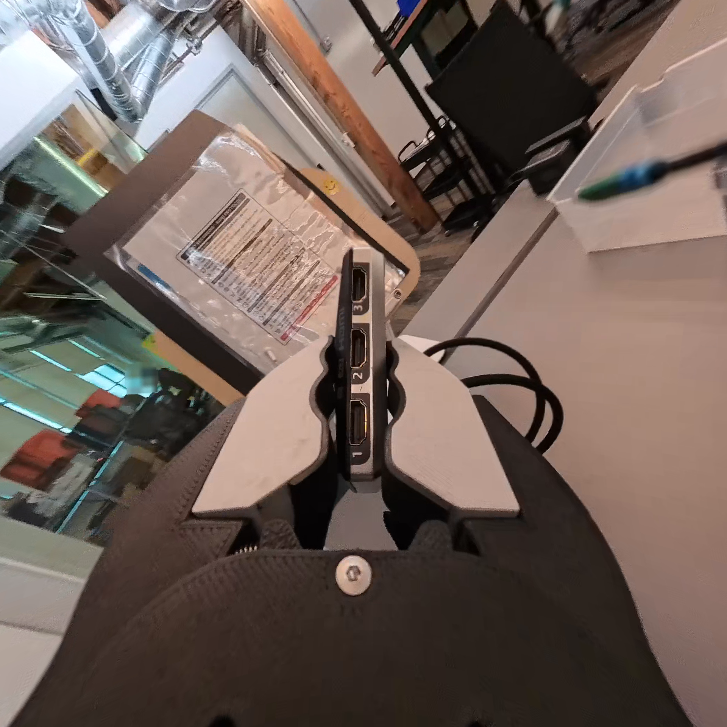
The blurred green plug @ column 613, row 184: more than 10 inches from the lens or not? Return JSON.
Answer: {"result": false}
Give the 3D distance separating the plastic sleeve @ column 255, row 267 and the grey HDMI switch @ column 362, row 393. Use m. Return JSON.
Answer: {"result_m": 0.368}
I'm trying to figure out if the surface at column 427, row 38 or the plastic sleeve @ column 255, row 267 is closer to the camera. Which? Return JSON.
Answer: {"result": "plastic sleeve @ column 255, row 267"}
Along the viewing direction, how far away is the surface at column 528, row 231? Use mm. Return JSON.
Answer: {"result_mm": 557}
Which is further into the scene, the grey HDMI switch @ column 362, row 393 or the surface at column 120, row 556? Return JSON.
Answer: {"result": "grey HDMI switch @ column 362, row 393"}
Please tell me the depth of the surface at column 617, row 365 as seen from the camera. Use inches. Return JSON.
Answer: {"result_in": 11.9}
